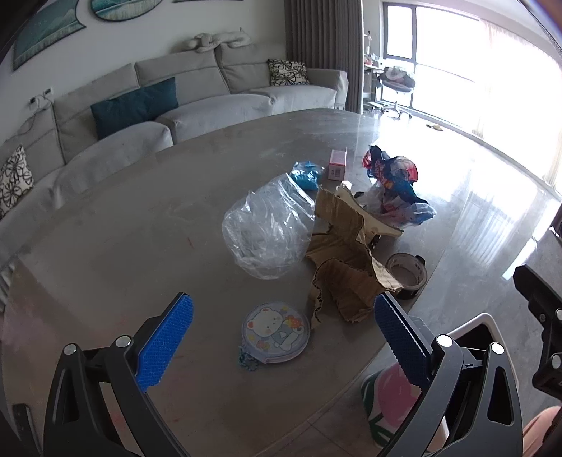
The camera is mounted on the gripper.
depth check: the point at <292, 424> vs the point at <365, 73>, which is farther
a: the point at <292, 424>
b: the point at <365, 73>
b

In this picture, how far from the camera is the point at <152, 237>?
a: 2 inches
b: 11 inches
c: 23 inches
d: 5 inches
b

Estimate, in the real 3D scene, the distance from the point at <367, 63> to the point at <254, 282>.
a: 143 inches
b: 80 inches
a

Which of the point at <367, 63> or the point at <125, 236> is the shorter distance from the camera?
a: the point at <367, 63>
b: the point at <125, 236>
b

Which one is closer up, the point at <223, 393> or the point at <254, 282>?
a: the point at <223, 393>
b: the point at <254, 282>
a

